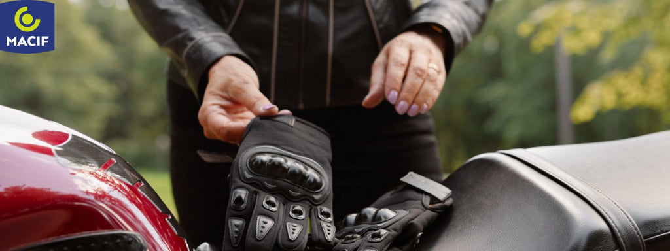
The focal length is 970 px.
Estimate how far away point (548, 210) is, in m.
0.949
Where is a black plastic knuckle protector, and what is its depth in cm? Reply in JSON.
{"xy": [284, 173], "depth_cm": 95.6}
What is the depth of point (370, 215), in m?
0.989
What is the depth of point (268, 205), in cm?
93.5
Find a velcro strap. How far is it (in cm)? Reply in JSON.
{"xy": [427, 185], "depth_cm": 105.0}
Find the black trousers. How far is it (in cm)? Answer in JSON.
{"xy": [352, 159], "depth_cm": 136.5}
